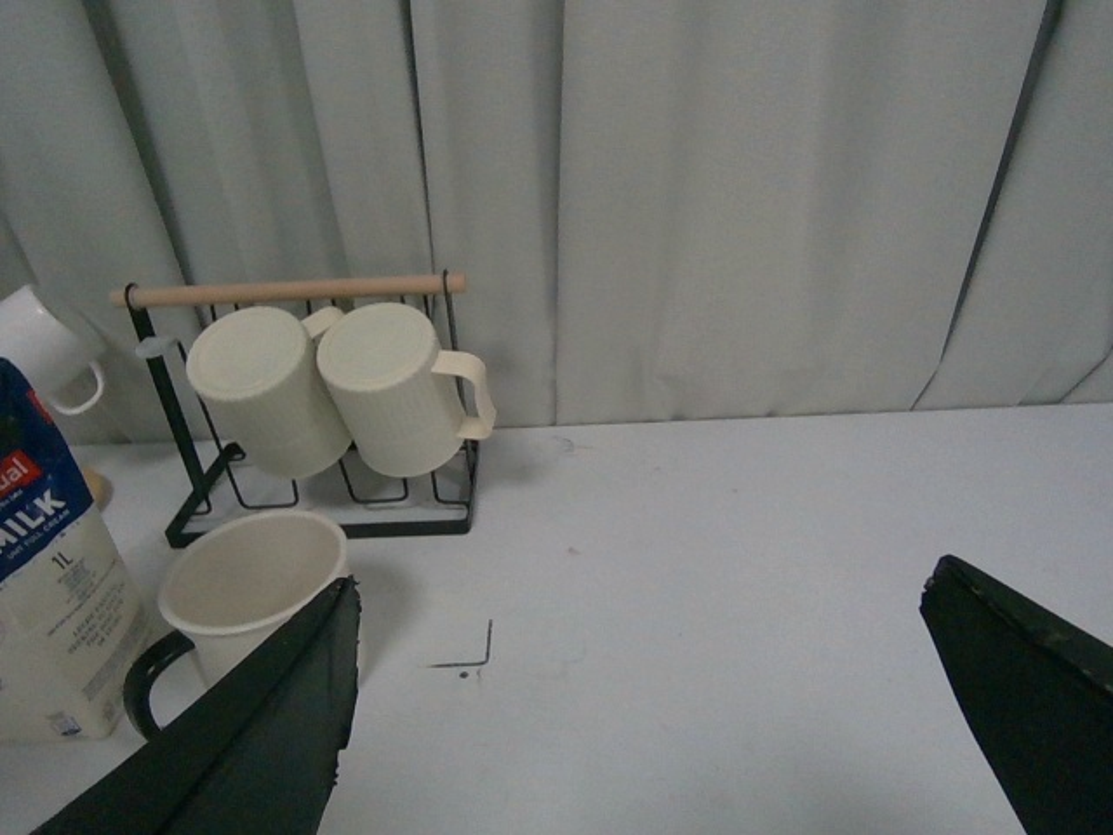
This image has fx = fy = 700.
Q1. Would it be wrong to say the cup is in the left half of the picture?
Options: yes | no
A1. no

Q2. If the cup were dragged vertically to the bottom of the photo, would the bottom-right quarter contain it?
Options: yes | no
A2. no

